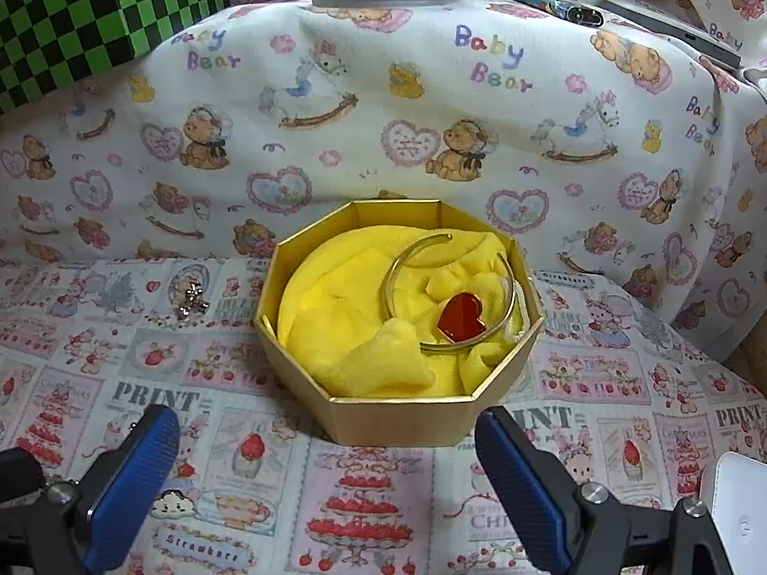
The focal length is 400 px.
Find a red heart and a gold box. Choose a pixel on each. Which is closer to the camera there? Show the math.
Red heart: pixel (460, 322), depth ≈ 16.5 cm
Gold box: pixel (423, 423), depth ≈ 13.8 cm
Depths: 13.8 < 16.5
Closer to the camera: gold box
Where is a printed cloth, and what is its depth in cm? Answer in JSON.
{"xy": [296, 567], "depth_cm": 12.5}
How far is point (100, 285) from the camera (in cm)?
24.8
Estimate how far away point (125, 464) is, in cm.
7.9
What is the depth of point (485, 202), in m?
0.198
